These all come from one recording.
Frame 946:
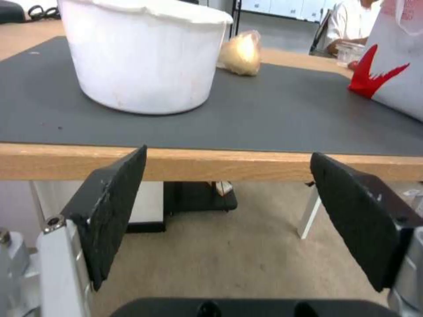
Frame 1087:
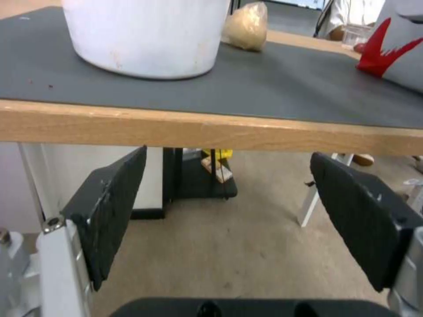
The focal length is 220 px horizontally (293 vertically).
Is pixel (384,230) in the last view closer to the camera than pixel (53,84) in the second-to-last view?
yes
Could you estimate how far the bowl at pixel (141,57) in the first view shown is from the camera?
approximately 23 centimetres
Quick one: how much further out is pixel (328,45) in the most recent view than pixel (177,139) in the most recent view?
approximately 55 centimetres
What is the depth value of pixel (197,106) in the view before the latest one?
approximately 32 centimetres
